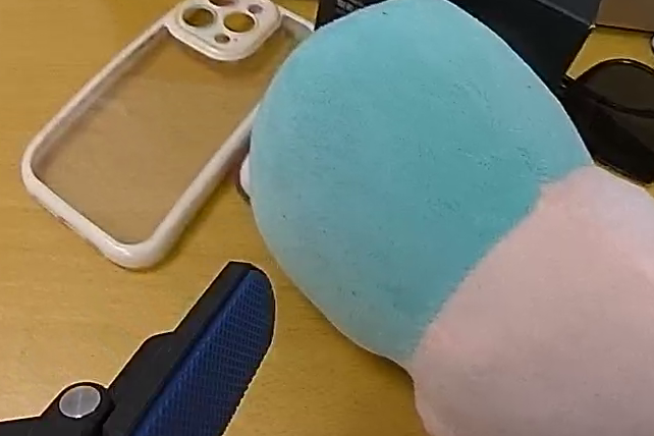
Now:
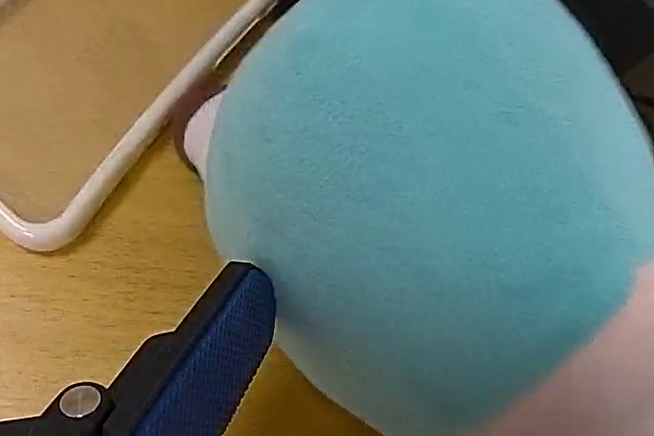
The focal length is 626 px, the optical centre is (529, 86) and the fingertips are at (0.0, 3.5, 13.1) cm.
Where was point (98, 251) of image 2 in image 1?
[180, 265]
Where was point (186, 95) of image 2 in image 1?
[240, 148]
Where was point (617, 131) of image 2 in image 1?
[518, 97]
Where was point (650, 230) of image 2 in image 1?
[550, 163]
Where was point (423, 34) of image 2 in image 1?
[369, 51]
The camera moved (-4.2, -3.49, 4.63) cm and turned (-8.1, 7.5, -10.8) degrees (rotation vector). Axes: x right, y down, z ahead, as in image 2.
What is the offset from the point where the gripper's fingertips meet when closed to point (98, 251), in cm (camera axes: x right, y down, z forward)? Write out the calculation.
Same point in image 1: (180, 265)
Lens distortion: too large to triangulate
Depth ≈ 14.1 cm
Right of the camera ≈ -12.1 cm
Down from the camera ≈ 4.6 cm
Offset = (right, down, depth) - fingertips = (-12.1, 4.6, 14.1) - (0.0, 3.5, 13.1) = (-12.1, 1.1, 1.0) cm
Between the fingers? no
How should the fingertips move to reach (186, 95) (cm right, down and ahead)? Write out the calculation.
Same point in image 1: (240, 148)
Lens distortion: large, but it mostly cancels out here
Corrected for the turn = (240, 148) rotated by (8.1, -7.5, 10.8) degrees = (135, -7)
Parallax in y = -7 - 95 = -102 px
Pixels from centre = -7 - 86 = -93 px
Depth = (focal length * move down - pixels from centre * move ahead) / parallax = (626 * (-3.49) - (-93) * 4.63) / (-102) = (-2184.74 - (-430.59)) / (-102) = -1754.15 / (-102) = 17.2 cm
Right of the camera ≈ -10.6 cm
Down from the camera ≈ 0.3 cm
Offset = (right, down, depth) - fingertips = (-10.6, 0.3, 17.2) - (0.0, 3.5, 13.1) = (-10.6, -3.2, 4.1) cm
Between the fingers? no
